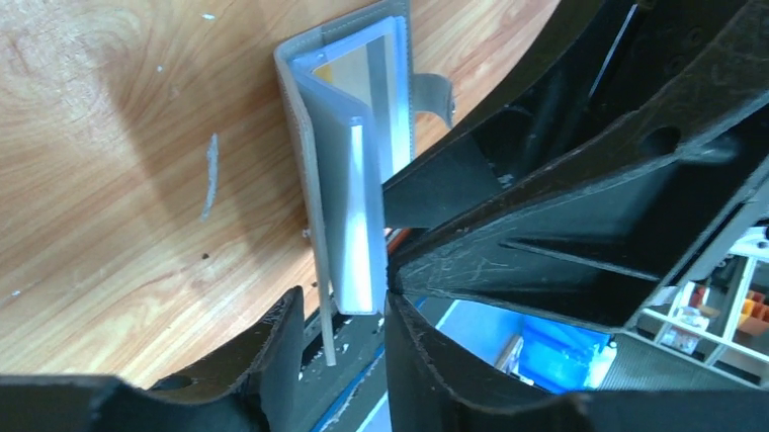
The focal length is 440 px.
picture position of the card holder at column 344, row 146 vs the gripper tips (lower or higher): Higher.
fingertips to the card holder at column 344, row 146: 53 millimeters.
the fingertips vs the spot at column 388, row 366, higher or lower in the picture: Higher.
